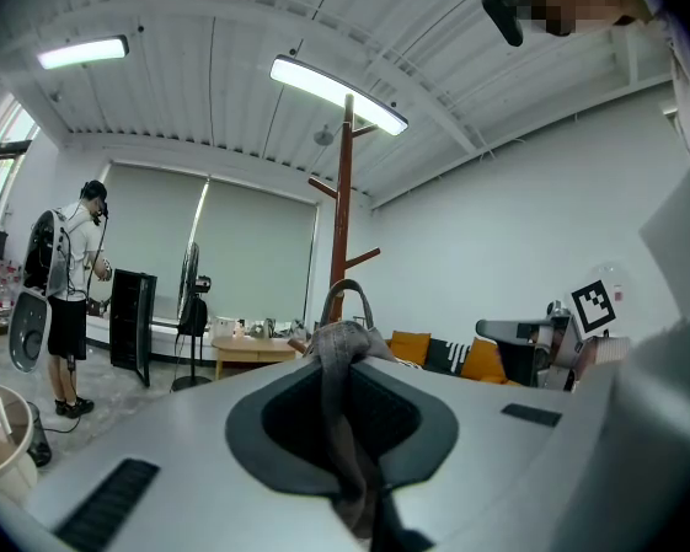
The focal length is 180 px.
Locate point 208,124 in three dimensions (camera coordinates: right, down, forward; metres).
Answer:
(-1.626, -1.819, 1.496)

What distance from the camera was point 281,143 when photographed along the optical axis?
1.96 meters

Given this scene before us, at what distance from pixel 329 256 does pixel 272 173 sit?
151.0cm

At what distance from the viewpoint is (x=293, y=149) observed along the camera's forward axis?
207.7 centimetres

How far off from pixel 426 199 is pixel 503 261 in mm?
1334

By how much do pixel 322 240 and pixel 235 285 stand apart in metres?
1.43

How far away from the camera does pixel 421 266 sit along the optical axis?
92.17 inches

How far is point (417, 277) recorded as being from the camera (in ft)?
7.75

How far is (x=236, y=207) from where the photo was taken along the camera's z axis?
90.16 inches

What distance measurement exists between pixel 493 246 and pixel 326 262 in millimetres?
2170

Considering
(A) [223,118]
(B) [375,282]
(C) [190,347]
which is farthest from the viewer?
(B) [375,282]

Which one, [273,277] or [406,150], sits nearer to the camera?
[406,150]

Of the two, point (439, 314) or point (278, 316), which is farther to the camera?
point (278, 316)

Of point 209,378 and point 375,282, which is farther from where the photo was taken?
point 375,282

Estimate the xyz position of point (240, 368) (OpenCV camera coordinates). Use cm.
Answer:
(-130.8, 119.1, 203.1)

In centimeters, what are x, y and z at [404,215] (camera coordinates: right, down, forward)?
(91.3, -91.9, 270.7)

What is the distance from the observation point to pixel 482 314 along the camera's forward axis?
5.291ft

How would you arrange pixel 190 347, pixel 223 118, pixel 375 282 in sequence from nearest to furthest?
pixel 223 118 < pixel 190 347 < pixel 375 282

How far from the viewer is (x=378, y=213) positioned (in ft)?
10.63

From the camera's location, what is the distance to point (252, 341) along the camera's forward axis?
2.00m

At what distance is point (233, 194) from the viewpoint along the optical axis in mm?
2266

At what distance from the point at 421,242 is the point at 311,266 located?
160.9 centimetres

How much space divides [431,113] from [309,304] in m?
2.68
